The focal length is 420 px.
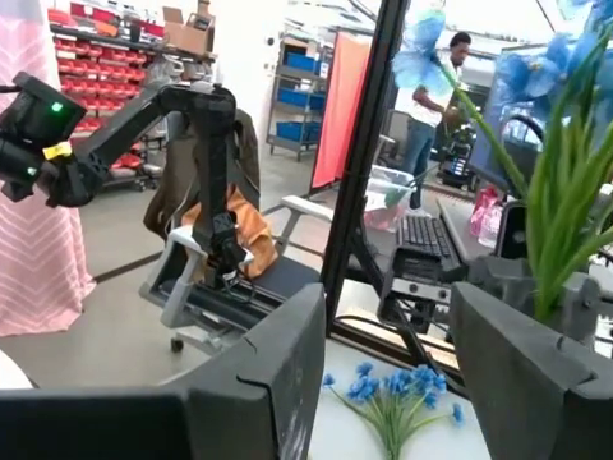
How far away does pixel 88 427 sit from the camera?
1.48 inches

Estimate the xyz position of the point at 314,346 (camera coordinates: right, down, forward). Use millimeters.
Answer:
(2, 26, 91)

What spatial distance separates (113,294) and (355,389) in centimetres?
213.7

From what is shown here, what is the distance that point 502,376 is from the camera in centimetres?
7.4

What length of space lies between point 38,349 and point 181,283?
0.99 metres

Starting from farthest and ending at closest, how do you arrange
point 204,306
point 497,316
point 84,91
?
point 84,91 → point 204,306 → point 497,316

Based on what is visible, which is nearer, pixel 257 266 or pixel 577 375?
pixel 577 375

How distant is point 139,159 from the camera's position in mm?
4276

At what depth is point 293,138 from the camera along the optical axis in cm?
585.3

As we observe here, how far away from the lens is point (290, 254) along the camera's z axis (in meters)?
1.86

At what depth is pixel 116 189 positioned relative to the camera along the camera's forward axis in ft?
13.56

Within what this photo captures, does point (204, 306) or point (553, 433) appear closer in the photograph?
point (553, 433)

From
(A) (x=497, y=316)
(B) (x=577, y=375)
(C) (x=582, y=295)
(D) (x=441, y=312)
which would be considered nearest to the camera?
(B) (x=577, y=375)

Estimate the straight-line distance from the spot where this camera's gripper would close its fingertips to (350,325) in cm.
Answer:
74.8

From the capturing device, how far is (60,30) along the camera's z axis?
3236 millimetres

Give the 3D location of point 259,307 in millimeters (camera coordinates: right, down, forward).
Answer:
(-94, 159, 867)

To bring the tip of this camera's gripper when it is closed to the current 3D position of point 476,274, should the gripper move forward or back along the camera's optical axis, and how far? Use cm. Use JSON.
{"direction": "forward", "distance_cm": 14.4}

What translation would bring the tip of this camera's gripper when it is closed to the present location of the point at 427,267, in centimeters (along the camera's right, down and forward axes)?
(6.2, 0.7, 17.1)

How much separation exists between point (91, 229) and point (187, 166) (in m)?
2.11

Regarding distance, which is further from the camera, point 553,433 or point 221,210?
point 221,210

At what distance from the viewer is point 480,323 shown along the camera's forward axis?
82 millimetres

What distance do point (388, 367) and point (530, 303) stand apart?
0.59 meters

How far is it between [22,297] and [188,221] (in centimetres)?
114.0

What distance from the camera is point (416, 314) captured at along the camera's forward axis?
0.887 feet

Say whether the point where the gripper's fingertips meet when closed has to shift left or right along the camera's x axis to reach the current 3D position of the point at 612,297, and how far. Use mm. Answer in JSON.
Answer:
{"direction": "right", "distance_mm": 152}

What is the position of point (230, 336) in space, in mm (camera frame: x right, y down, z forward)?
(-270, 385, 1525)

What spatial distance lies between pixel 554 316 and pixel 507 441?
12.9 centimetres
